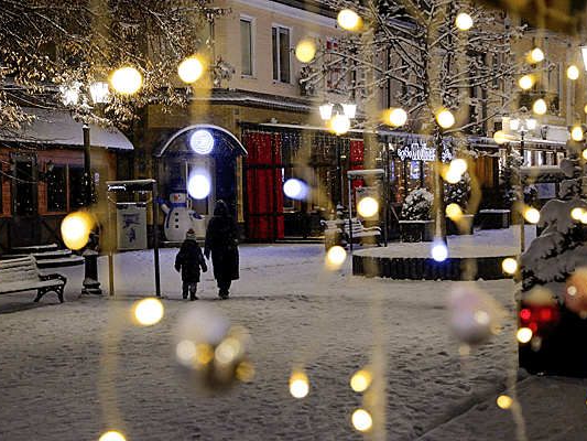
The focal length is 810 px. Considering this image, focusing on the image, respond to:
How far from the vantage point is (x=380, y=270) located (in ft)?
48.4

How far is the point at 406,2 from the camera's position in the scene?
15304 millimetres

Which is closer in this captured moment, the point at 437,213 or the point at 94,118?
the point at 437,213

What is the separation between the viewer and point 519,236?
84.0ft

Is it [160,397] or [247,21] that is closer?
[160,397]

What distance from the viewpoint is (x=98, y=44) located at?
34.4ft

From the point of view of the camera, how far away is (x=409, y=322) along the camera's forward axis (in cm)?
985

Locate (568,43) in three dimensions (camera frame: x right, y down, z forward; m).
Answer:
(14.26, -9.16, 42.16)

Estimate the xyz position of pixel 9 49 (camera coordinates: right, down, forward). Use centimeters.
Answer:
(-380, -229, 1075)

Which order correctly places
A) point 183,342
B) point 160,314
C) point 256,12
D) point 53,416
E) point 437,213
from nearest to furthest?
point 53,416
point 183,342
point 160,314
point 437,213
point 256,12

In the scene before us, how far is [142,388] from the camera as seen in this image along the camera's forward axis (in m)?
6.75

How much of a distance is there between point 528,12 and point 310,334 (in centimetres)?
680

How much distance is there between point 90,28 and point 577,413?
781 centimetres

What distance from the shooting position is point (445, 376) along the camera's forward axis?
6.91 metres

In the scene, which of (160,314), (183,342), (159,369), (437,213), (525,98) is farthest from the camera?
(525,98)

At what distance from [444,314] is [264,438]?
5496mm

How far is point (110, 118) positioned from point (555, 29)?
797 inches

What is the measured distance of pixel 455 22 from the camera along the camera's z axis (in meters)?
16.0

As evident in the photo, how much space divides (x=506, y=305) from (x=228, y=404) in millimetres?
5805

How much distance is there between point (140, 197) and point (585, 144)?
58.4 ft

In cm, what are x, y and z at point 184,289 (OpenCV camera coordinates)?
(-171, 108, 1265)

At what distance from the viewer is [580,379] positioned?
6737 mm

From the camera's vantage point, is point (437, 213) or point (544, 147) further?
point (544, 147)
